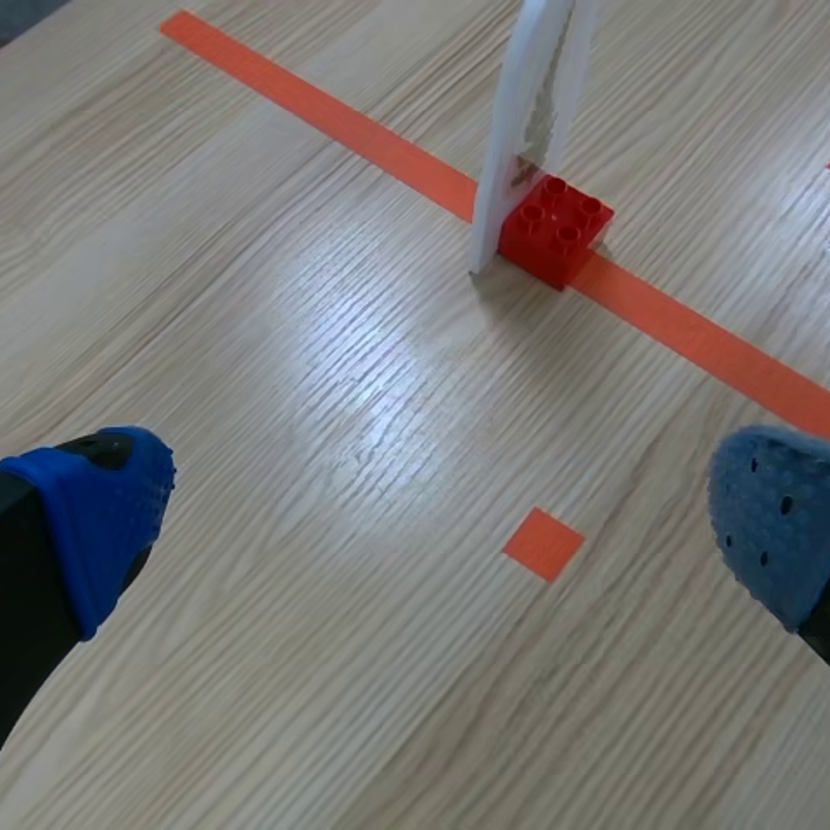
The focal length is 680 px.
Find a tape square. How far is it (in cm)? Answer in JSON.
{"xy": [542, 542], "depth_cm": 22.7}
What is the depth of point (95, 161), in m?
0.32
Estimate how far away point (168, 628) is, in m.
0.23
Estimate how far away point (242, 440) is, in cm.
25.3
